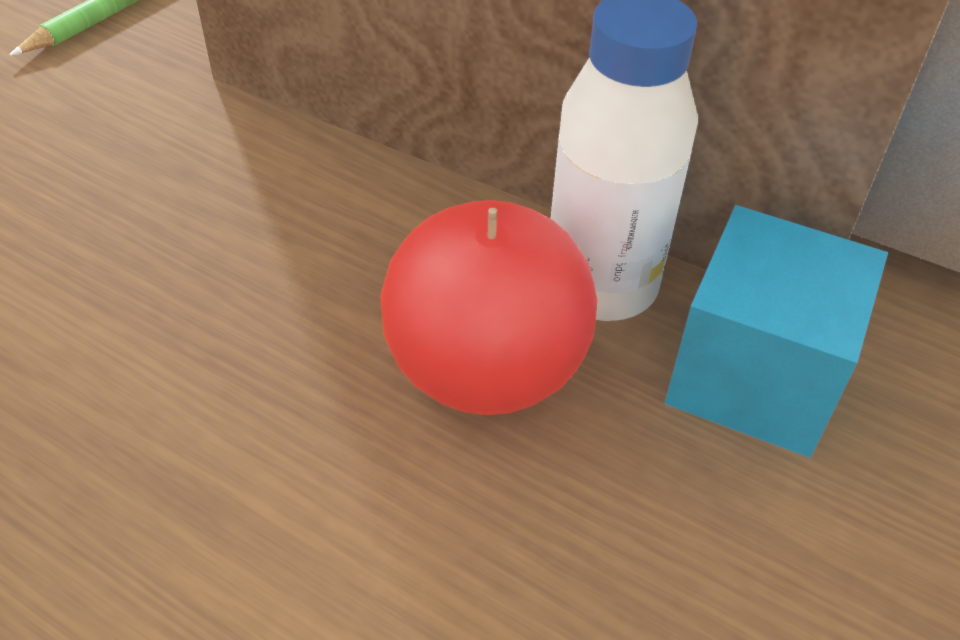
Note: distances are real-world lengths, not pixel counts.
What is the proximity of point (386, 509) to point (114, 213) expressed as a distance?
0.173 metres

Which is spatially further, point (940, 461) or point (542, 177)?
point (542, 177)

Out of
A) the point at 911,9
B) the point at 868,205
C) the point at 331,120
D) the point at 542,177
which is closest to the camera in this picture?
the point at 911,9

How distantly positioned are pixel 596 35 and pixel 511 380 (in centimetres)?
10.3

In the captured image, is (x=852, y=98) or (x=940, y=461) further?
(x=940, y=461)

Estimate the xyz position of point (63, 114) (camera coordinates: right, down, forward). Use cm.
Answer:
(-17.9, -8.8, 43.2)

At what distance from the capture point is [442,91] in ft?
1.263

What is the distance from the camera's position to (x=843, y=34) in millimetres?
290

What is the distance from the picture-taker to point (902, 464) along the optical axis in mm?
324

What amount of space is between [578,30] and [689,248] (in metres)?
0.093

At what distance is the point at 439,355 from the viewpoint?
0.294 meters

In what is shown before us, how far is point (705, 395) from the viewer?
325 millimetres

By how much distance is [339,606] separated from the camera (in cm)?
28.8

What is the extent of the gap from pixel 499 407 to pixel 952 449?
0.494 ft

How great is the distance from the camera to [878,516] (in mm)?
311

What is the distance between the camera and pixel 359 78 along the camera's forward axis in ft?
1.323

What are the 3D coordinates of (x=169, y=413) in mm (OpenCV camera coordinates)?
(-102, 31, 331)
